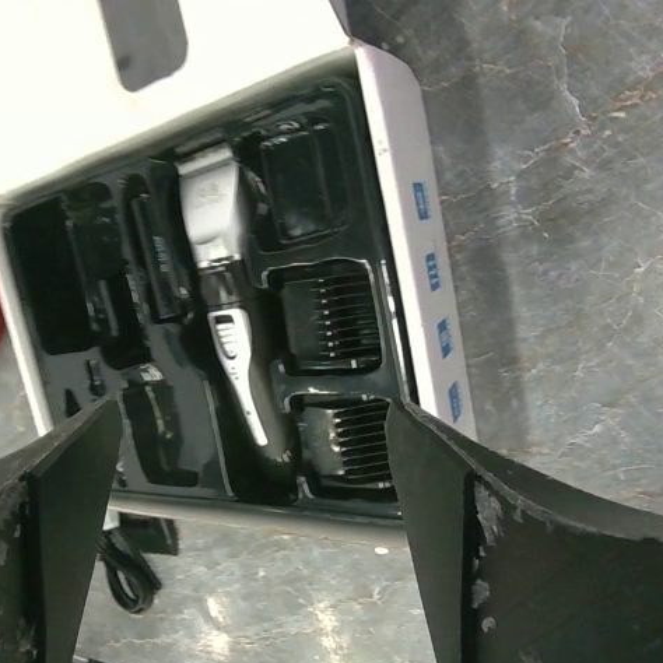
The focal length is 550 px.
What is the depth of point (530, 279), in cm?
24.1
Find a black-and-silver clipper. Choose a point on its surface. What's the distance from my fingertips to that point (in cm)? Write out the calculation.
Where the fingertips would meet: pixel (253, 413), depth ~ 14.9 cm
Black-and-silver clipper: pixel (217, 213), depth ~ 26.9 cm
Forward = object depth - fingertip depth = 26.9 - 14.9 = 12.0 cm
Right of the fingertips ~ -1.9 cm
Down from the fingertips ~ -8.2 cm
Distance = sqrt(forward**2 + right**2 + down**2) = sqrt(12.0**2 + (-1.9)**2 + (-8.2)**2) = 14.7 cm
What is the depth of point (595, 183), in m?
0.219
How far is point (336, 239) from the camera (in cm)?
23.1
